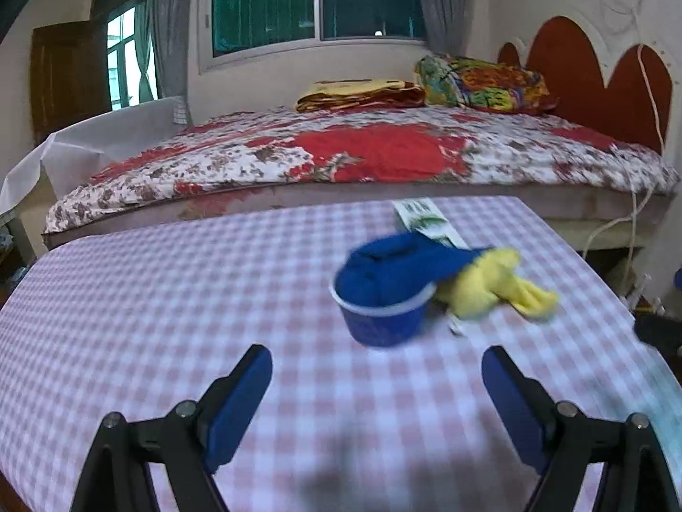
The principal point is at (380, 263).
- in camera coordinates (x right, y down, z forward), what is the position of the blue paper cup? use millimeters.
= 11, 43, 214
